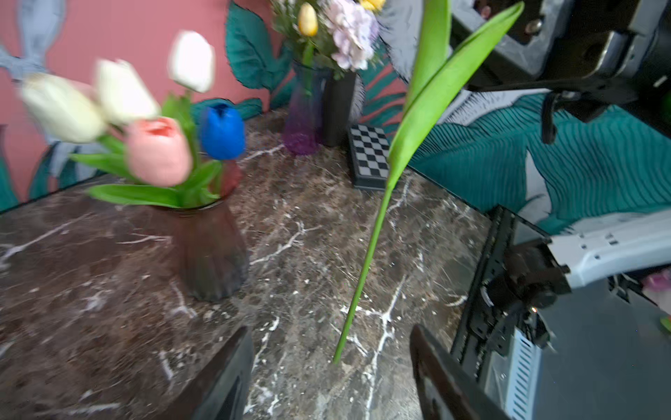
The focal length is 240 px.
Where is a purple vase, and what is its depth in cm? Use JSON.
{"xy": [301, 136], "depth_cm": 62.2}
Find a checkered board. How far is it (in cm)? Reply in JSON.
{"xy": [369, 145], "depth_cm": 68.5}
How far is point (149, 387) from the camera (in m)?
0.300
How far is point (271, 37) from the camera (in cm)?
67.4
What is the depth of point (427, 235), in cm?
55.9
